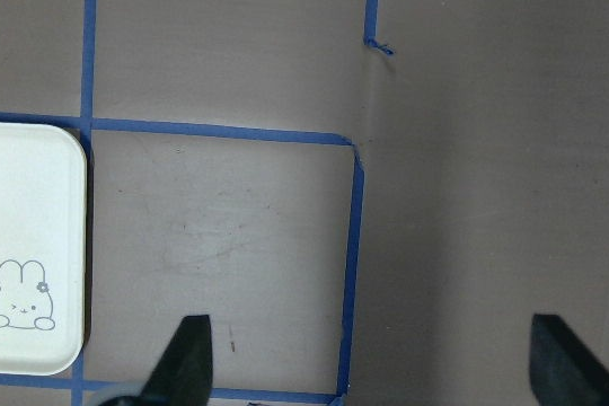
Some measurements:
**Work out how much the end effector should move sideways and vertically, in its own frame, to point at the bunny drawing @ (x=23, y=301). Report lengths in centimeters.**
The gripper should go 29.4 centimeters to the left and 12.4 centimeters down.

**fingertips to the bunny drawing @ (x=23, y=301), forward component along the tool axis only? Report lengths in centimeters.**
Roughly 29.2 centimeters.

